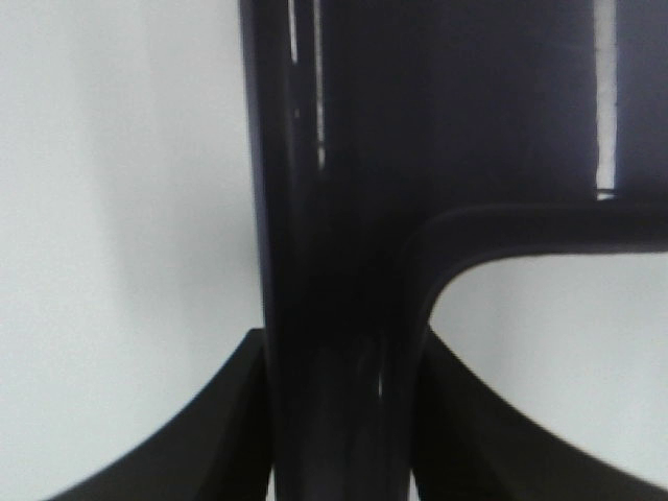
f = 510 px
- Depth check: which is nearer the camera, the spot at pixel (610, 446) or the spot at pixel (214, 117)?
= spot at pixel (214, 117)
- From the camera, how far is the spot at pixel (25, 92) in centimetres?
= 15.1
- Relative to the camera, is the spot at pixel (206, 434) farther off than the spot at pixel (196, 42)?
= no
- How far from the camera would you say the spot at pixel (449, 460) is in centimetres?
= 8.5
